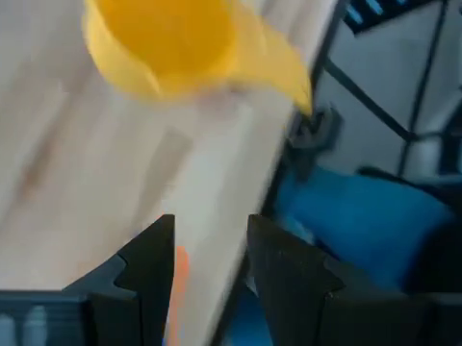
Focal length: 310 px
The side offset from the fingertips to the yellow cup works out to 1.6 centimeters left.
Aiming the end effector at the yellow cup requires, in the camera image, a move up.
